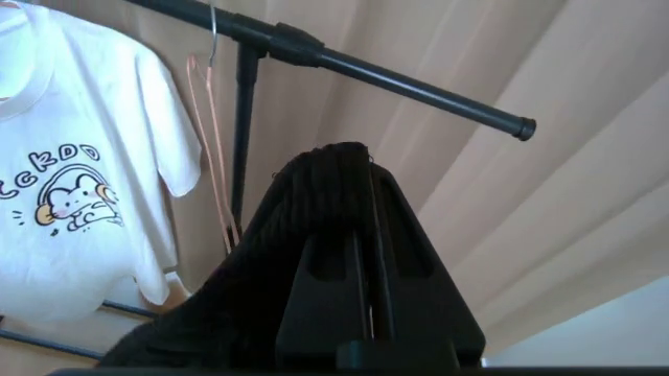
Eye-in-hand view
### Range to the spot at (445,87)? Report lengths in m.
0.554 m.

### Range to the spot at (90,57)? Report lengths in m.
0.471 m.

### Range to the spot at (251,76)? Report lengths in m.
0.361 m.

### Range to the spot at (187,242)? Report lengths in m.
1.027 m.

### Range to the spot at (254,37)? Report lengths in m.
0.322 m.

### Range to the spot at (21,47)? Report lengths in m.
0.430 m.

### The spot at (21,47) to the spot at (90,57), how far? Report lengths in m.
0.071 m.

